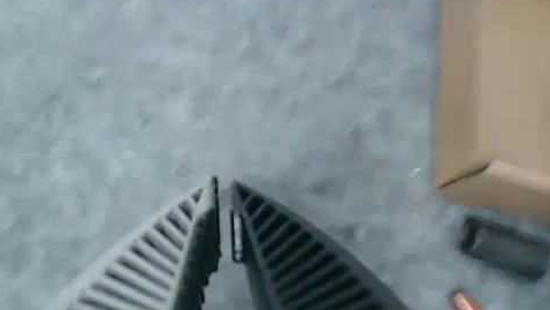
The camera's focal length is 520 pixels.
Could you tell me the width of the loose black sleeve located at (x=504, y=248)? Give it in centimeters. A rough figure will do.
2 centimeters
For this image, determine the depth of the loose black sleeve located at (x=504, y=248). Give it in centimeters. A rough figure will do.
21 centimeters
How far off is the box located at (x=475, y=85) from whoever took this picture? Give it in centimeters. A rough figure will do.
22 centimeters
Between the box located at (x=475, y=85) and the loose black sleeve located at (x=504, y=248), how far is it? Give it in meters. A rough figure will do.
0.07 meters
